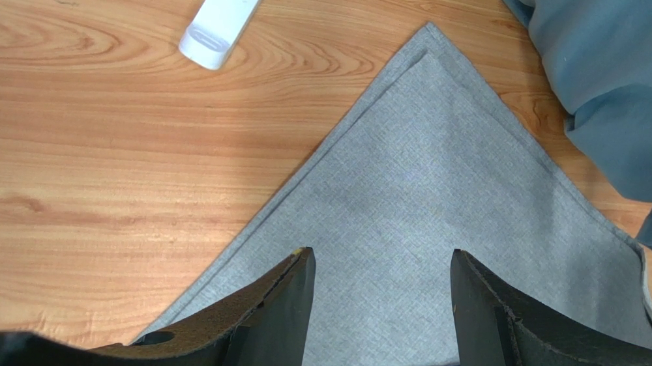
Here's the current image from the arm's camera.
**Question:** How far does the cloth at column 428, row 180 sit to either side of the jaws (centimeters)? Count right as positive.
**Answer:** 3.8

**Question:** Distance of the cloth at column 428, row 180 from the lens (centimeters)?
**Answer:** 37.3

